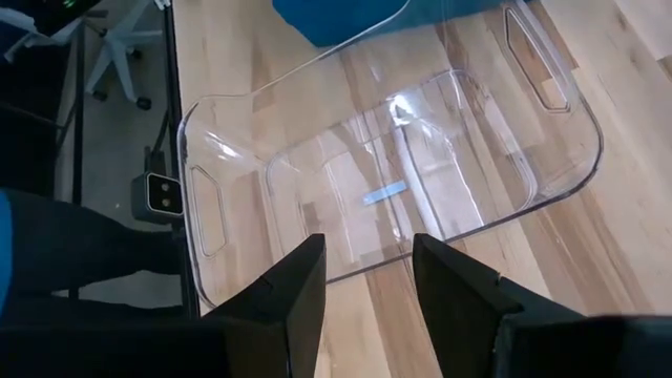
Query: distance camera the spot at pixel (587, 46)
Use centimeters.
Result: Depth: 27.3 cm.
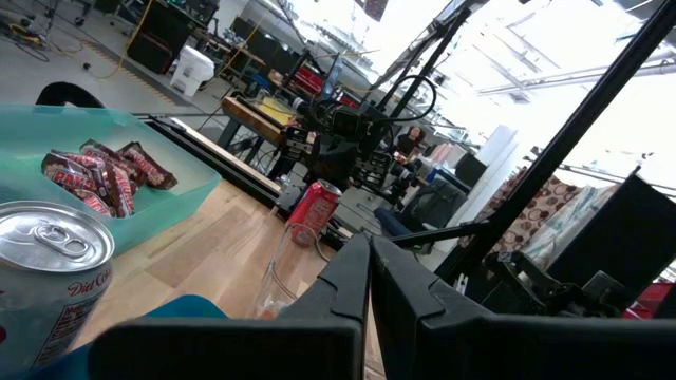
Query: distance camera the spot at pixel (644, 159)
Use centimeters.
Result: Depth: 345.2 cm.
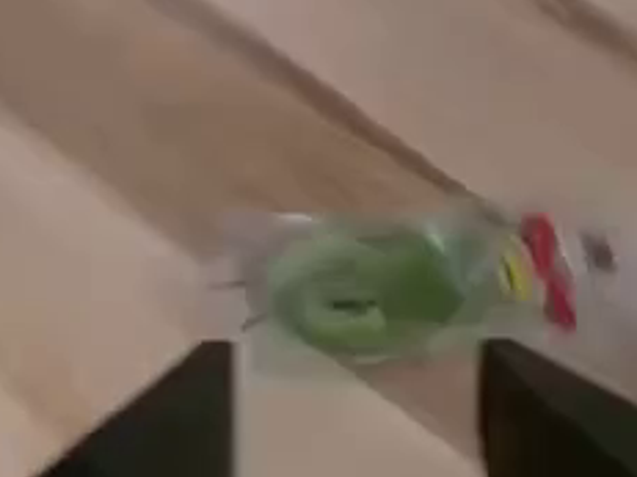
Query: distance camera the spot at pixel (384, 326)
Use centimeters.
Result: Depth: 17.7 cm.
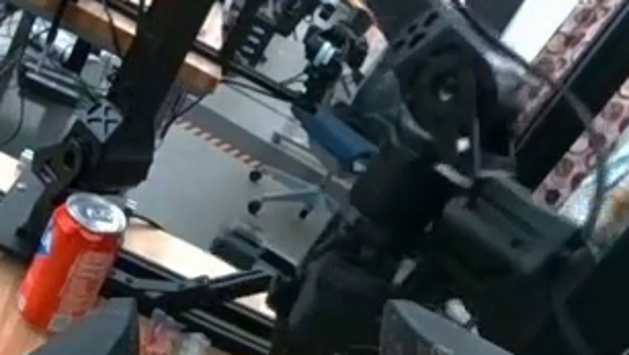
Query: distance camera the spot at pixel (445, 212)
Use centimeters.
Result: Depth: 42.8 cm.
